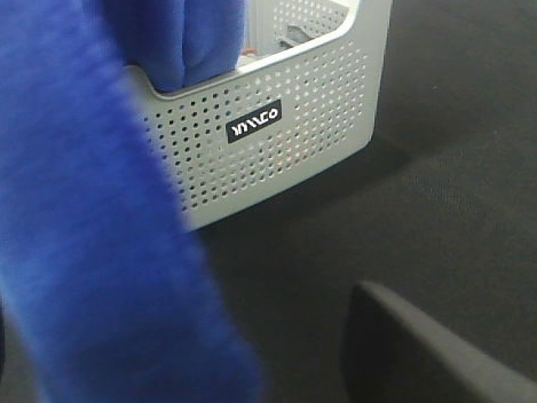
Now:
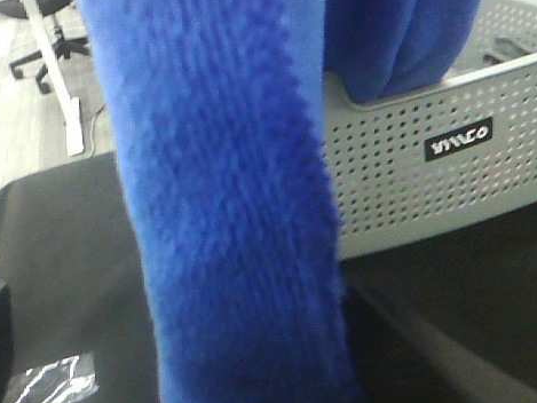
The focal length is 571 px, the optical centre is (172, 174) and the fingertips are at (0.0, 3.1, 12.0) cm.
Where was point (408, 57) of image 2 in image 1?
[194, 52]
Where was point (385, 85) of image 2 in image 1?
[183, 76]
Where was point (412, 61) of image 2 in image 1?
[199, 55]
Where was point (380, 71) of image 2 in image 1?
[174, 64]
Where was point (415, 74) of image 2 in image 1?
[207, 66]
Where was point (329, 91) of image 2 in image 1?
[135, 83]
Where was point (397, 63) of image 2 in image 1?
[186, 57]
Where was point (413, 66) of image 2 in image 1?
[203, 59]
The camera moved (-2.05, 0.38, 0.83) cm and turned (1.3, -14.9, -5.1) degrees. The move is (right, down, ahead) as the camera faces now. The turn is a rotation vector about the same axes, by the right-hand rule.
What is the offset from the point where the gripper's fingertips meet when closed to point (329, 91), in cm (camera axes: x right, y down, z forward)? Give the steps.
Same point in image 1: (135, 83)
Lens distortion: small
Without the rotation = (135, 83) rotated by (-1.3, 14.9, 5.1) degrees = (293, 98)
Shift in x = 293 - 329 = -36 px
Pixels from centre = 293 - 172 = 121 px
Depth = (focal length · move right - pixels from centre · move ahead) / shift = (571 · (-2.05) - 121 · 0.83) / (-36) = (-1170.55 - 100.43) / (-36) = -1270.98 / (-36) = 35.3 cm
Right of the camera = (x - centre x) · depth / focal length = (329 - 172) · 35.3 / 571 = 9.7 cm
Down from the camera = (y - centre y) · depth / focal length = (91 - 174) · 35.3 / 571 = -5.1 cm
From the fingertips = (right, down, depth) - fingertips = (9.7, -5.1, 35.3) - (0.0, 3.1, 12.0) = (9.7, -8.2, 23.3) cm
Between the fingers? no
